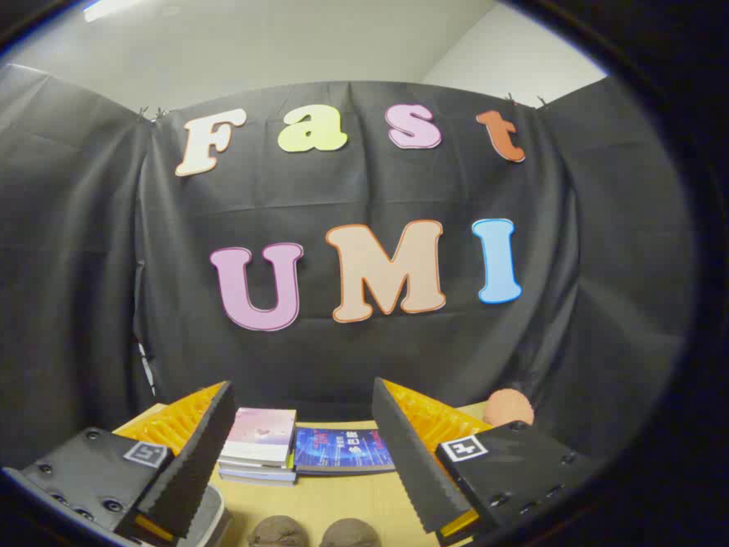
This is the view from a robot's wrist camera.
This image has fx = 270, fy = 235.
The spot at (438, 384) is how far from the camera? No need to be exact.
The spot at (438, 384) sits about 0.82 m away.

What's the depth of the blue book in this frame? No need to be exact.
Roughly 0.47 m from the viewpoint.

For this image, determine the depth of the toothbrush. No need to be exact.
There isn't a toothbrush in this view.

farther from camera: the spot at (303, 473) than the spot at (96, 379)? Yes or no?
No.

